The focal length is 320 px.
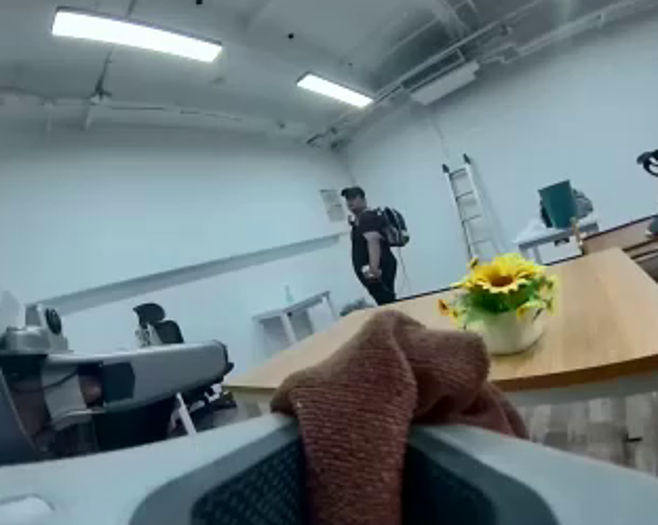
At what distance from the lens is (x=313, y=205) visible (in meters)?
4.773

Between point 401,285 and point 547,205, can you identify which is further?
point 401,285

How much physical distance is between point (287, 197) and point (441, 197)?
232.2 cm

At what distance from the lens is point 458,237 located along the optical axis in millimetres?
4540

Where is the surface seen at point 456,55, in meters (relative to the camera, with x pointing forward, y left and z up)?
(3.420, -1.612, 2.665)

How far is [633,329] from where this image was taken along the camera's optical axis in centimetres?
37.8

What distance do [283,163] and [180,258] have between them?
2.137 metres

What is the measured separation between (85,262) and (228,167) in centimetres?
202.4

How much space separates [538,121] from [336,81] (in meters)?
2.737

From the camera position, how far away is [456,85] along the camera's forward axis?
12.771 ft

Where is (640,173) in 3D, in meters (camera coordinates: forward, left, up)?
(2.764, -3.782, 1.063)

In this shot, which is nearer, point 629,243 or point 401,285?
point 629,243

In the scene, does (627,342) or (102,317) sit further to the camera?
(102,317)

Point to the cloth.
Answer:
(359, 490)

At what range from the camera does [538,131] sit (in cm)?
349.9

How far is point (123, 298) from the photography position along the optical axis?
274.6 cm

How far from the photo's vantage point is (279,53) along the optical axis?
9.621 ft

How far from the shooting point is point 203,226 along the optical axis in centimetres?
346.2

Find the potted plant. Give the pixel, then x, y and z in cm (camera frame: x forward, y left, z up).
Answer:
[502,300], at (48.2, -28.9, -6.5)
